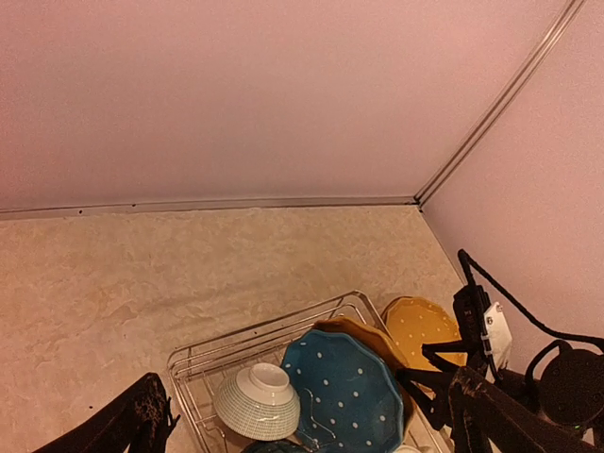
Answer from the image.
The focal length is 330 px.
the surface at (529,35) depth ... 555 mm.
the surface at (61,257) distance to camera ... 437 mm.
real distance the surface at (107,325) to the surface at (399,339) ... 491 mm.
